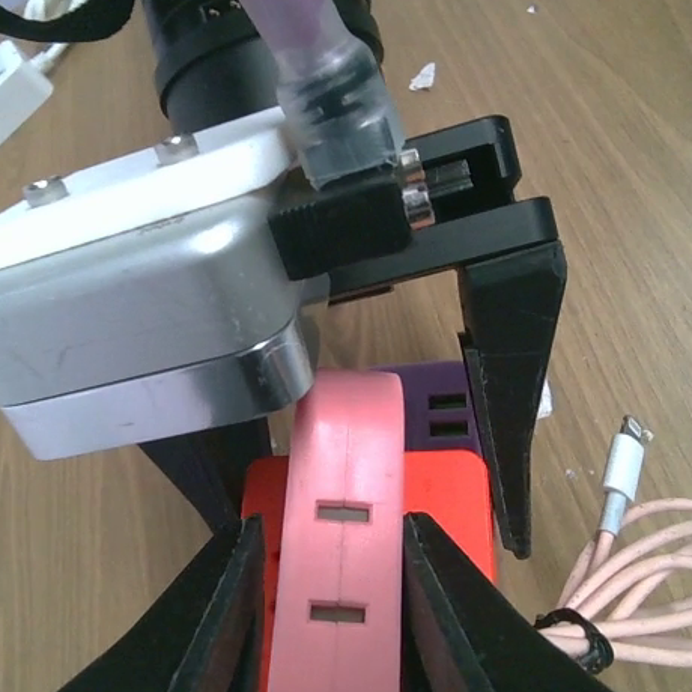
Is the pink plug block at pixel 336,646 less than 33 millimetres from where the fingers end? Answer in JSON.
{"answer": true}

